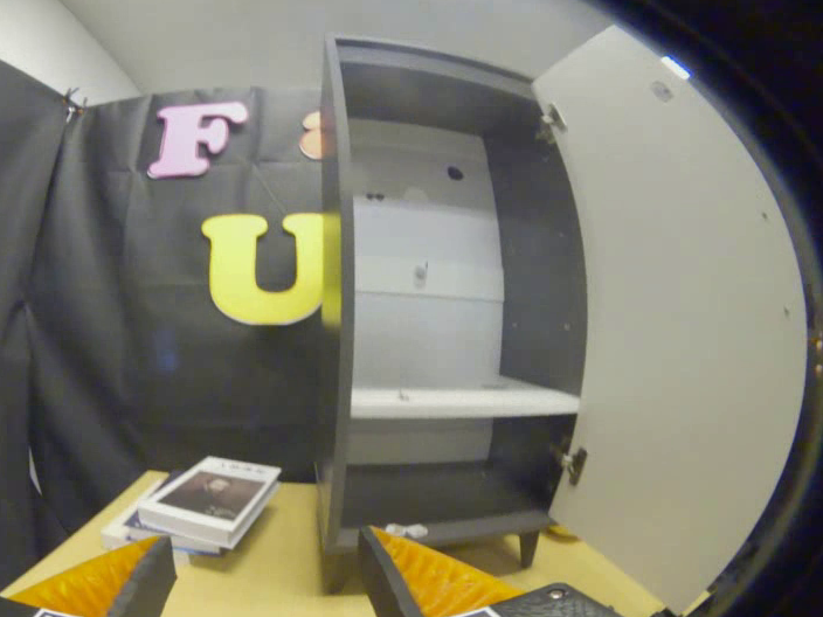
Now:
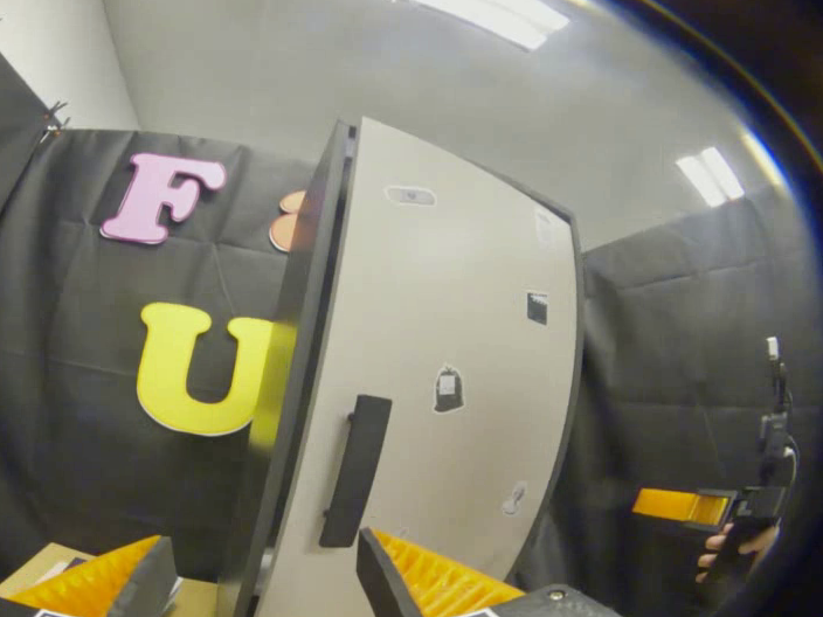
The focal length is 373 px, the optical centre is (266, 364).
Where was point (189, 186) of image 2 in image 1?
[218, 124]
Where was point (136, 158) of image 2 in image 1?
[162, 113]
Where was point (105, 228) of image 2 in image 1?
[152, 170]
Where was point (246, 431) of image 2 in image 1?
[318, 314]
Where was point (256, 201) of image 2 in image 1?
[281, 125]
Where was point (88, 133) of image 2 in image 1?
[109, 105]
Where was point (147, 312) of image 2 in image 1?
[207, 226]
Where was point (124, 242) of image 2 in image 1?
[172, 178]
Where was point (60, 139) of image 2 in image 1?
[85, 114]
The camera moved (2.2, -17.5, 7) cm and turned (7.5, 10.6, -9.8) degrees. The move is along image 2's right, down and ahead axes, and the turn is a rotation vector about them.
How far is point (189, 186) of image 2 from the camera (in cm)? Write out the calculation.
In image 1: (218, 124)
Lens distortion: too large to triangulate
Depth ≈ 92.0 cm
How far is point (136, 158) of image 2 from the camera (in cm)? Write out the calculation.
In image 1: (162, 113)
Lens distortion: too large to triangulate
Depth ≈ 88.7 cm
